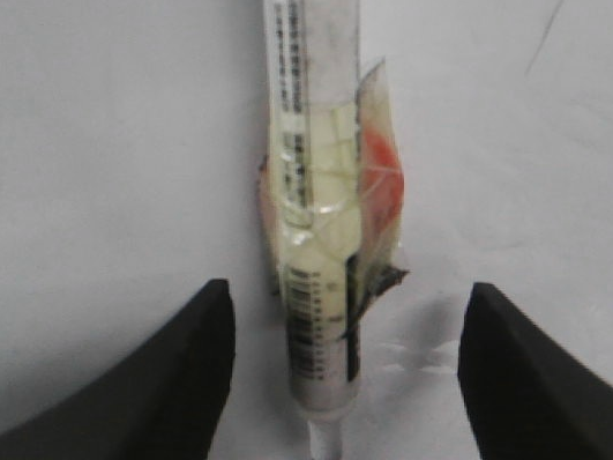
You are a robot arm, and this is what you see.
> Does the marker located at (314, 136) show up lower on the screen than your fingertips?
no
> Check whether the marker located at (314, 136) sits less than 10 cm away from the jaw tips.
yes
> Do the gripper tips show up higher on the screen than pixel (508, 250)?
no
